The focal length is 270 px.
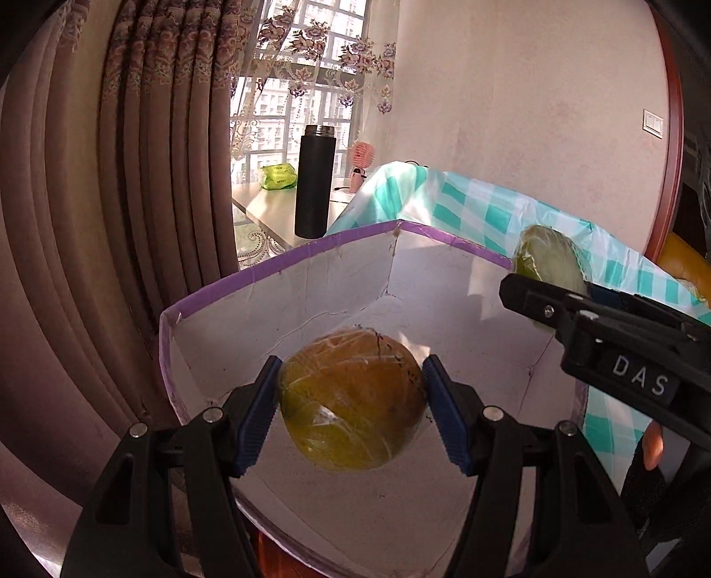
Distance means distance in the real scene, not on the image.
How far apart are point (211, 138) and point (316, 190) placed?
0.368 m

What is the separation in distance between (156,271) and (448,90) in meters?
1.160

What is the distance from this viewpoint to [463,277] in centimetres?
33.2

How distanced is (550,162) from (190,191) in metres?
1.215

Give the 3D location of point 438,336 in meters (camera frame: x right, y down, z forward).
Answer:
(0.108, 0.057, 0.340)

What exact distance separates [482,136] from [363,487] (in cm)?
121.8

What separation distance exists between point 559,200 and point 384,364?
43.77 inches

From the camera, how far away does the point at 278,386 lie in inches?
4.06

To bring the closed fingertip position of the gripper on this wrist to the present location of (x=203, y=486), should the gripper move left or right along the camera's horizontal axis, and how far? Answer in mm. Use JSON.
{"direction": "left", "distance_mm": 35}

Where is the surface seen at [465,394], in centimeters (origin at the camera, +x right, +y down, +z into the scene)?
(3.8, 3.5, 8.5)

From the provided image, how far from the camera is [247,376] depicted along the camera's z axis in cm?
25.5

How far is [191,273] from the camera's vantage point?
67.9 centimetres

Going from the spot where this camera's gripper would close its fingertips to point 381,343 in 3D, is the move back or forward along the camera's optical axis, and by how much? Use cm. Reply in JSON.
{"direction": "back", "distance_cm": 2.2}

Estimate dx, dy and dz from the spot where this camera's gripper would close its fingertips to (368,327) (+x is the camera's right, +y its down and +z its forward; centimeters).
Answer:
(1.8, 0.9, 21.6)

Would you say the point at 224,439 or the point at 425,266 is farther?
the point at 425,266

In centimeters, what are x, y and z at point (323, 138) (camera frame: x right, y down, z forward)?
(-5.5, -27.1, 42.9)

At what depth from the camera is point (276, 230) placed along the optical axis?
0.540 meters

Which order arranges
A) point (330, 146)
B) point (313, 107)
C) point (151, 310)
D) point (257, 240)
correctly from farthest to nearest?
point (257, 240) > point (313, 107) > point (151, 310) > point (330, 146)

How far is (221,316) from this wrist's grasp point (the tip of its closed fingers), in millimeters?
131

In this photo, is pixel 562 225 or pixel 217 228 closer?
pixel 562 225

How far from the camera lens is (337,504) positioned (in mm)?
164

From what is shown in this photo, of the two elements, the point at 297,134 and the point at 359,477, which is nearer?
the point at 359,477

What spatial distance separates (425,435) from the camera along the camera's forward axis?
22.4cm

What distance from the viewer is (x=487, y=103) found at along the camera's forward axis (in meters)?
0.837

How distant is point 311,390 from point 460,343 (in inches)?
11.23

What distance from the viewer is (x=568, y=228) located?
0.472m

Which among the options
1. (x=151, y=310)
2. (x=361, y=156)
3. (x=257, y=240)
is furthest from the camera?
(x=257, y=240)
